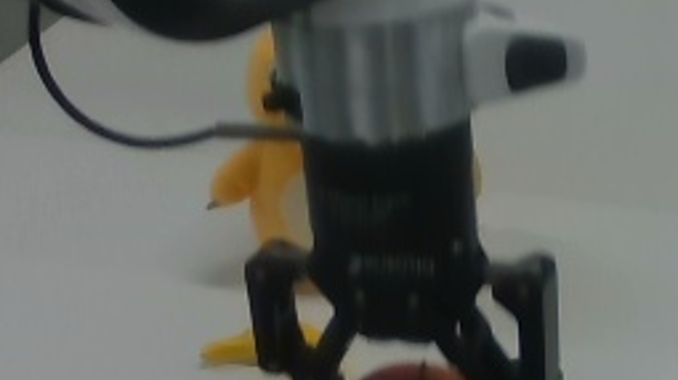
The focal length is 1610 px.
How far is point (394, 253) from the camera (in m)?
0.68
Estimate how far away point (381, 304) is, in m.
0.72
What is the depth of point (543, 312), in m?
0.70
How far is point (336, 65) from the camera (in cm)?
64.6
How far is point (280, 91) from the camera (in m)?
0.67
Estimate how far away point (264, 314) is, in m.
0.74
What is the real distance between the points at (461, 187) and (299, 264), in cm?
9.2
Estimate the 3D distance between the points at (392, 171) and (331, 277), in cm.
7.8
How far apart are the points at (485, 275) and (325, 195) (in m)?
0.08
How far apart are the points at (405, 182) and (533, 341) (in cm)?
9.4
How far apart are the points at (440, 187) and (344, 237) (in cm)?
4.6
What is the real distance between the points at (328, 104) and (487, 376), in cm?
14.7
